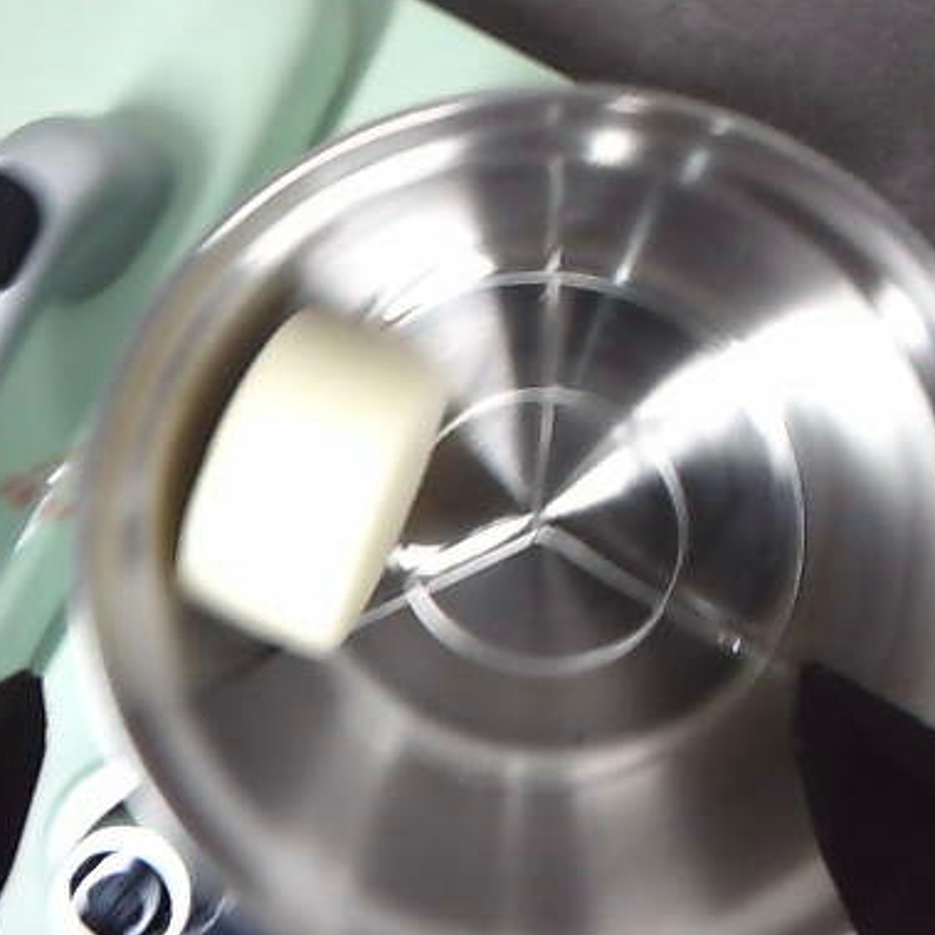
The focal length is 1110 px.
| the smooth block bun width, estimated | 37 millimeters |
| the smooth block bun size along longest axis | 60 millimeters |
